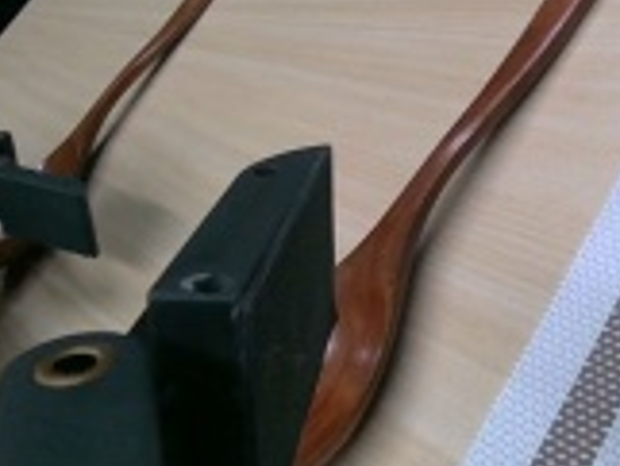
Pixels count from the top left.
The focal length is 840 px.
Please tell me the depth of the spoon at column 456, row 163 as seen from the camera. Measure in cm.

Around 20.2 centimeters.

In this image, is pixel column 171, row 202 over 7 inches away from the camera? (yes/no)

yes

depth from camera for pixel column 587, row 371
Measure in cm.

15.9 centimeters from the camera.

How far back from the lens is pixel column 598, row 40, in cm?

About 20.0 centimeters.

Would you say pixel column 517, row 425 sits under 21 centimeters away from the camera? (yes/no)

yes

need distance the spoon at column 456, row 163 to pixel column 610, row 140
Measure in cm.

Approximately 3.8 centimeters.

